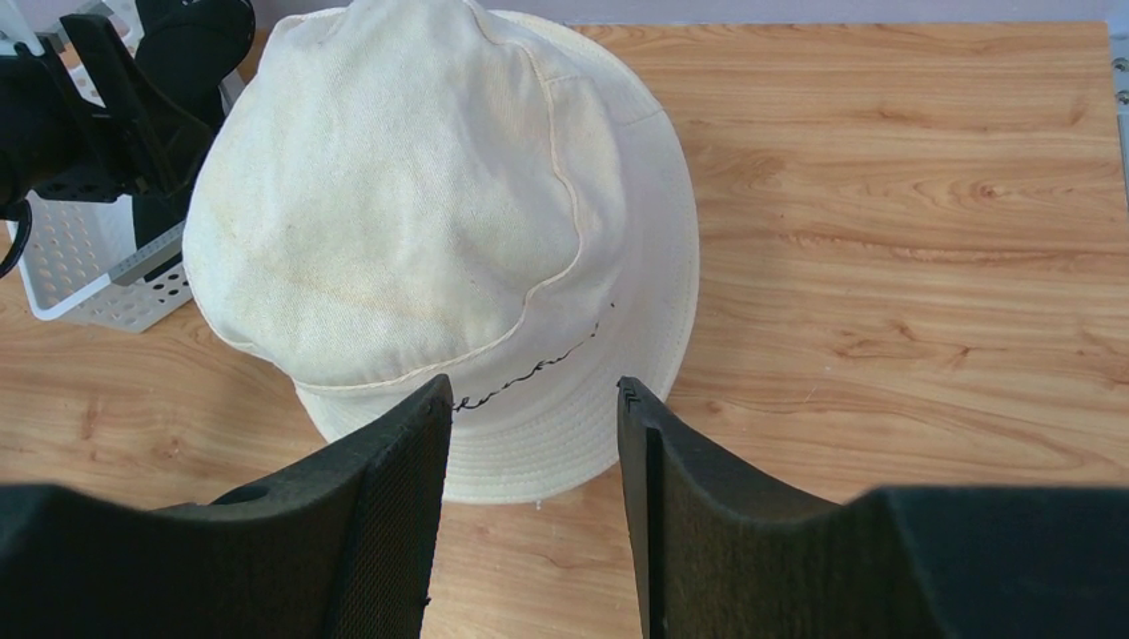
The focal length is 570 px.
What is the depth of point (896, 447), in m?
0.37
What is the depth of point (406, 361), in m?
0.19
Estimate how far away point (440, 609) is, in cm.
39.2
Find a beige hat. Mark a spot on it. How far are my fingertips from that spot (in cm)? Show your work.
Where the fingertips would meet: at (536, 391), depth ≈ 14.9 cm
Beige hat: at (445, 220), depth ≈ 17.6 cm
Forward = object depth − fingertip depth = 17.6 − 14.9 = 2.7 cm
Right of the fingertips ≈ -2.9 cm
Down from the fingertips ≈ -4.9 cm
Total distance = √(forward² + right² + down²) = √(2.7² + (-2.9)² + (-4.9)²) = 6.3 cm
